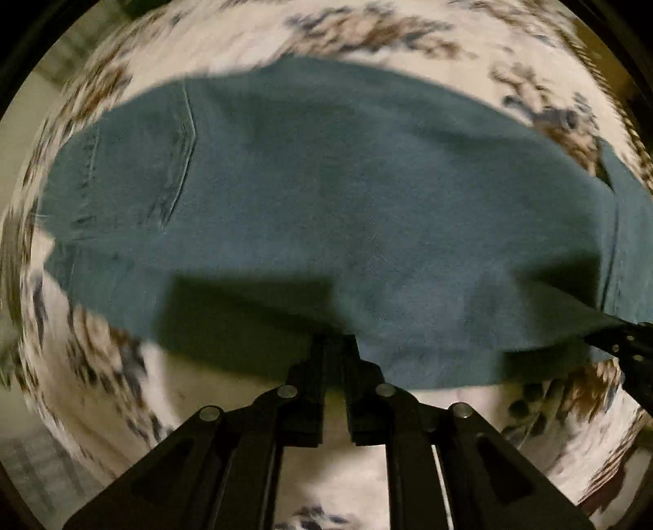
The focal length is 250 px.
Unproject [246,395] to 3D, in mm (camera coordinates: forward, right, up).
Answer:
(131, -50, -71)

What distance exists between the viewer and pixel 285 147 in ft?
0.478

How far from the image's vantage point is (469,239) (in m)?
0.135

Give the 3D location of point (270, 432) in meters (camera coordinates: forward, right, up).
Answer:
(0.060, -0.017, -0.045)

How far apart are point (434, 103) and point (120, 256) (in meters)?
0.265

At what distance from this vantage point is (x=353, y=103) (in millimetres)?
145

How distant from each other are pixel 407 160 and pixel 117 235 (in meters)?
0.219

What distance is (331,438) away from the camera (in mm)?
125

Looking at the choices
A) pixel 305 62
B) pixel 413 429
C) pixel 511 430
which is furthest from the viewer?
pixel 305 62

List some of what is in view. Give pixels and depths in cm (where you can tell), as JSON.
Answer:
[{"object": "pants", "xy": [326, 195], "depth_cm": 14.1}, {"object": "bedspread", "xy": [101, 387]}]

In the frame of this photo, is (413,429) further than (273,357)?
No

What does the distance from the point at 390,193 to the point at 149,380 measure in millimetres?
209

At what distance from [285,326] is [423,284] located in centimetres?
7.9

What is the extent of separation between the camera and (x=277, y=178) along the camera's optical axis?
14.4cm

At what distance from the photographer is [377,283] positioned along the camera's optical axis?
13.3 centimetres

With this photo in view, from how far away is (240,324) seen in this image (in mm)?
136

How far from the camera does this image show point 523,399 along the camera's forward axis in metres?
0.115

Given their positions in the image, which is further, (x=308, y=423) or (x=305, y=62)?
(x=305, y=62)
